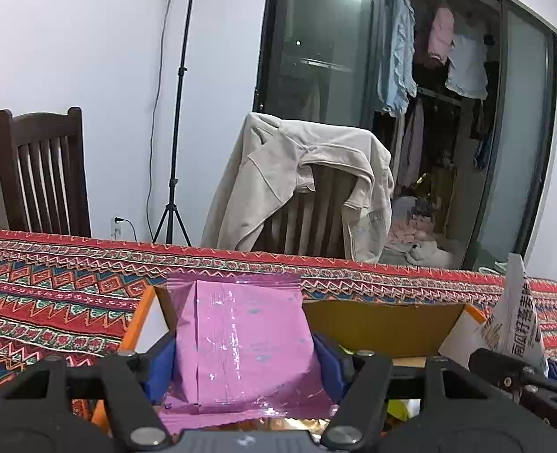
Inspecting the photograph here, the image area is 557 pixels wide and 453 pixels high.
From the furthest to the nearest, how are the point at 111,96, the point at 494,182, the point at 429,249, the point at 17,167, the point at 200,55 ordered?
the point at 429,249 > the point at 494,182 > the point at 200,55 > the point at 111,96 > the point at 17,167

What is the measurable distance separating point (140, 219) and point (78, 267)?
4.021ft

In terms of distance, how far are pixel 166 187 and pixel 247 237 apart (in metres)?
0.813

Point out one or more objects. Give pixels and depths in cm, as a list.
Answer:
- red patterned cloth [3, 298]: 29.9 cm
- pink snack packet [241, 343]: 13.5 cm
- open cardboard box [376, 320]: 30.5 cm
- beige jacket [272, 169]: 103.7 cm
- dark wooden chair [41, 177]: 70.2 cm

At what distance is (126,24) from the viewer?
1.086 metres

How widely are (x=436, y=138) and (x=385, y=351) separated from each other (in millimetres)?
3705

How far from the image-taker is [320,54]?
179.5 centimetres

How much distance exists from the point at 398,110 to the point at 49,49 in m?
2.302

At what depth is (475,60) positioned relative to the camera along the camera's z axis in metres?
2.399

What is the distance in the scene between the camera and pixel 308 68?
1814mm

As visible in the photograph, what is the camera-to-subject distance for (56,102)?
0.751 m

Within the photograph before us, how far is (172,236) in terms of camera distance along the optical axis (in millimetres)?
1719

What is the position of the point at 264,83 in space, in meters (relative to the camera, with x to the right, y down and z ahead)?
(-0.064, -0.784, 1.732)

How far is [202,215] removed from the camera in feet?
5.751

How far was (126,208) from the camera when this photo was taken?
1.405 m

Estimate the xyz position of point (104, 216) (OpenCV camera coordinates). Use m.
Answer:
(-0.684, -0.050, 1.208)

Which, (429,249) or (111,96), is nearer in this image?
(111,96)

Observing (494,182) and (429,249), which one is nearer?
(494,182)
